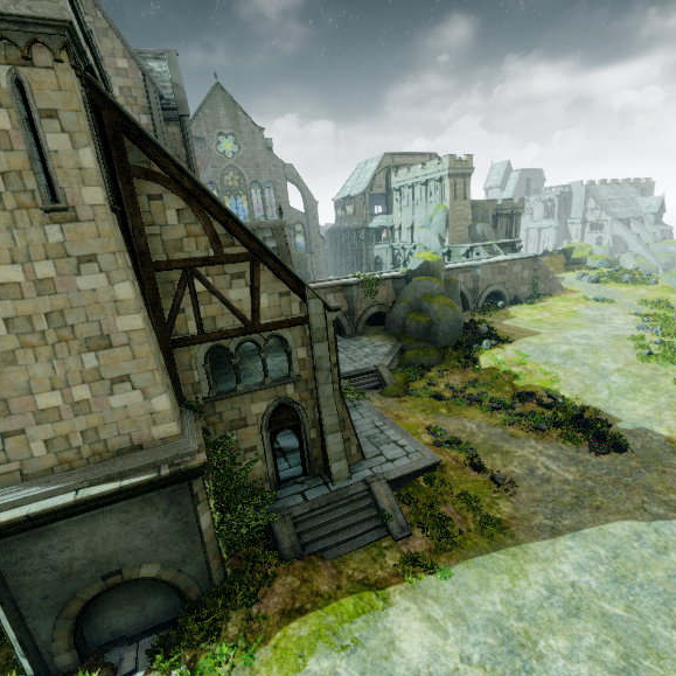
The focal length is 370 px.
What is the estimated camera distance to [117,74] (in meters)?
21.6

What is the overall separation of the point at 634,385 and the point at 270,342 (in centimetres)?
2106

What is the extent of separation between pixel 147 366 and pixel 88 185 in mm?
4269

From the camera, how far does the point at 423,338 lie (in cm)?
3072

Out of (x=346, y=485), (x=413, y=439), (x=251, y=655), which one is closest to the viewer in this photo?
(x=251, y=655)

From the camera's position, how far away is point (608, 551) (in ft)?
38.6

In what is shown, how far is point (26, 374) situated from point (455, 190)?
49.6m

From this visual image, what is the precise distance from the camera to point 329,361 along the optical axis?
551 inches

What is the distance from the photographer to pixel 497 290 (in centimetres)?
4024

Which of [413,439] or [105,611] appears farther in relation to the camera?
[413,439]

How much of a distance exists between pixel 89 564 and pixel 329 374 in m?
8.72

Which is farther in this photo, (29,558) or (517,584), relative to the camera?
(517,584)

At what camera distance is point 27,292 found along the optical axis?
8.35 meters

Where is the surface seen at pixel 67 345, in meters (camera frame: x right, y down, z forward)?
(-6.24, 0.17, 8.77)

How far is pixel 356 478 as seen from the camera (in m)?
14.7

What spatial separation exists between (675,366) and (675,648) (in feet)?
61.8

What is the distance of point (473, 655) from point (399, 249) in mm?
55721

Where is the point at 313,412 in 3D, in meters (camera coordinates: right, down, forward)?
(-0.94, 2.91, 14.50)

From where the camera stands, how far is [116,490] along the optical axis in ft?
29.6

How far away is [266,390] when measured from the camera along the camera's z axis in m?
13.5

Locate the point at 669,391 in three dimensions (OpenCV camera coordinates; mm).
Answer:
(18243, 2959, 20056)

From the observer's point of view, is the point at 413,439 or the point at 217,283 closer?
the point at 217,283

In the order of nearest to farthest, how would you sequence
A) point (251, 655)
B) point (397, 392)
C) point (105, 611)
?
point (251, 655)
point (105, 611)
point (397, 392)
